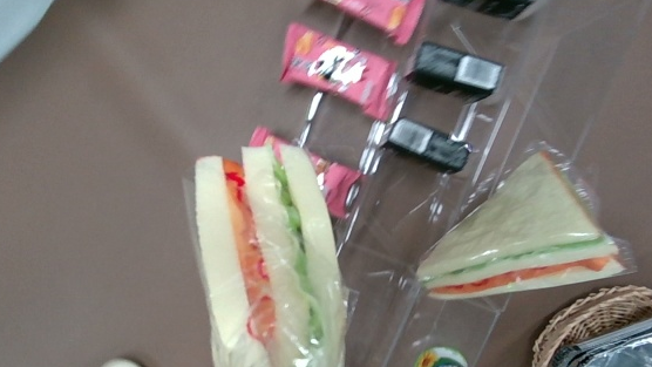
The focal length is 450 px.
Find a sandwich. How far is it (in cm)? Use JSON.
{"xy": [532, 237], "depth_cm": 31.6}
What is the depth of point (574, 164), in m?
0.526
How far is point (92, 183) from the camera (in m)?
0.562
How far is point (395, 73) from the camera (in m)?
0.477
